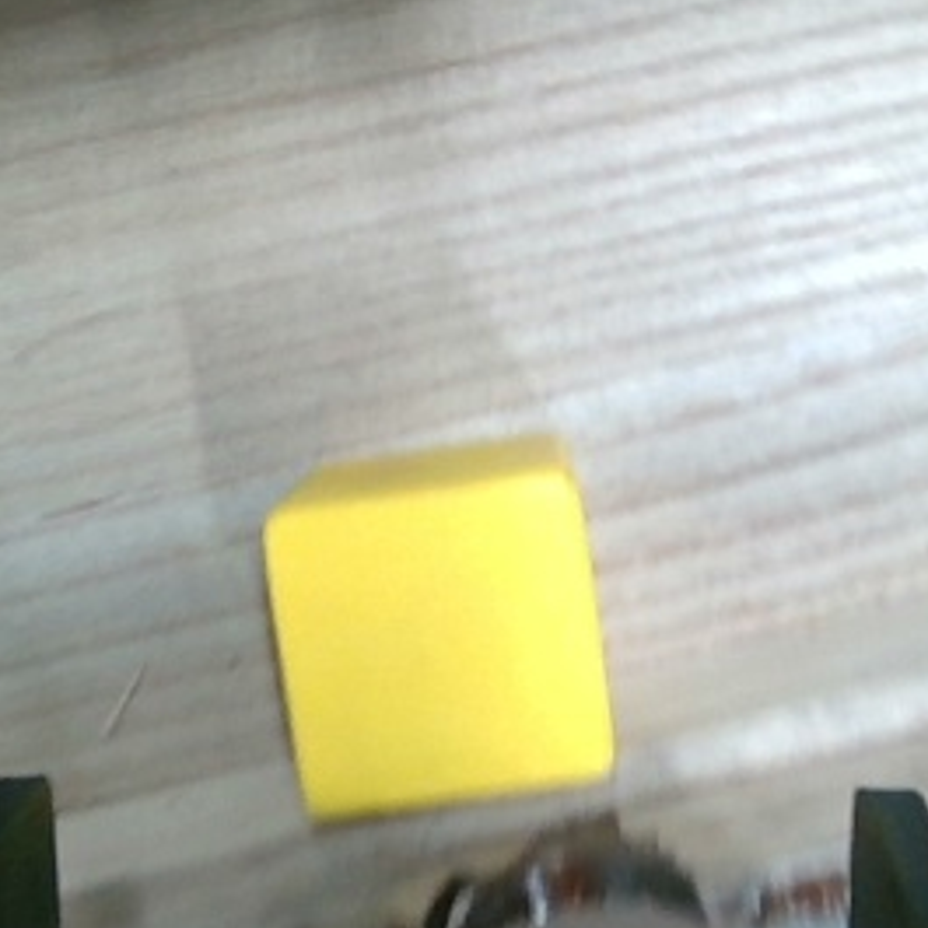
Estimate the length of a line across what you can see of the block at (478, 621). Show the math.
True span: about 5.1 cm
Endpoints: (273, 655), (601, 601)
Apparent span = sqrt((601 - 273)^2 + (655 - 601)^2) = 332 px
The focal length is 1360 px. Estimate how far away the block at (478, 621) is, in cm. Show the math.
Distance = focal length * true span / apparent span = 1360 * 5.1 / 332 = 20.9 cm
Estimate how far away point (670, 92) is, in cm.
25.2
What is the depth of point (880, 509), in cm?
25.8
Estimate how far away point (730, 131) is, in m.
0.253
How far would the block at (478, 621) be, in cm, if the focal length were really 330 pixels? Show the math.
Distance = focal length * true span / apparent span = 330 * 5.1 / 332 = 5.1 cm
